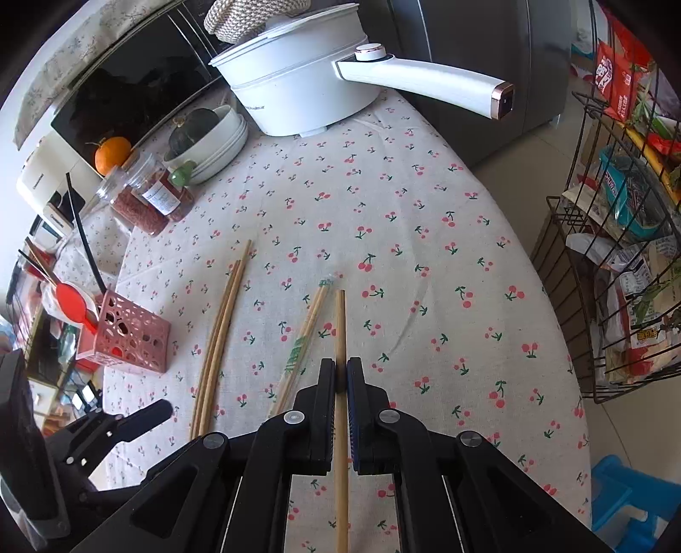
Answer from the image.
The surface at <364, 84> lies at a distance from the surface at <542, 141> of about 749 mm.
Looking through the camera, the surface at <206, 154> is about 325 mm away.
The photo places the surface at <272, 128> at a depth of 327 mm.
The surface at <233, 311> appears at a camera distance of 250 mm.
Between the surface at <364, 84> and the surface at <311, 281>, the object deeper in the scene is the surface at <364, 84>.
